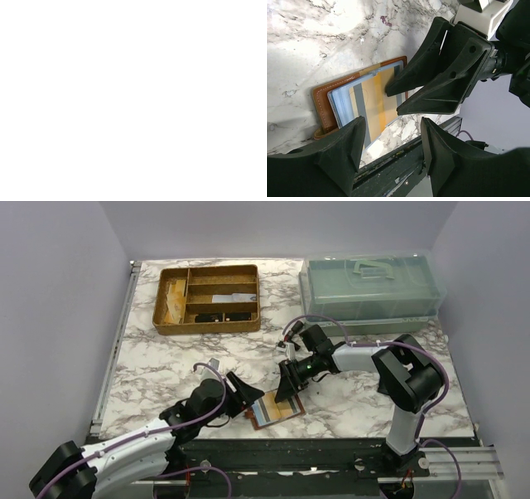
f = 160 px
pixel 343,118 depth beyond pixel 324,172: 10.2 cm
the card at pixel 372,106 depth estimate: 20.7 cm
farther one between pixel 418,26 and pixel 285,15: Pixel 418,26
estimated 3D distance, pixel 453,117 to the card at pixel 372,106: 53.4 cm
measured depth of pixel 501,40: 23.2 cm
